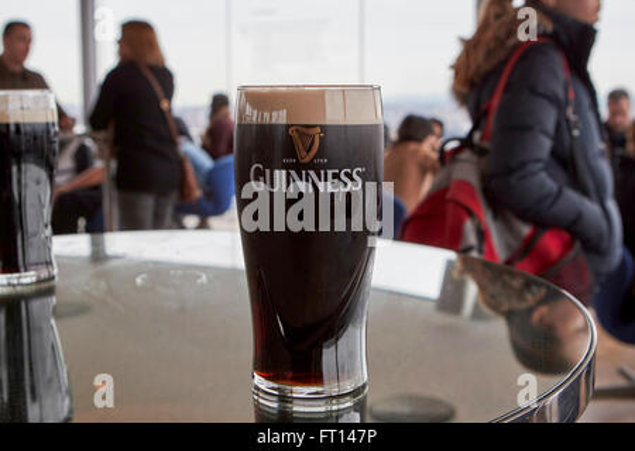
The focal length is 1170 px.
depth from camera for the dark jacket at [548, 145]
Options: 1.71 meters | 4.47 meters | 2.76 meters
2.76 meters
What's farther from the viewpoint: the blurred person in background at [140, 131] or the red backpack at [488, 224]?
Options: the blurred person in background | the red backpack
the blurred person in background
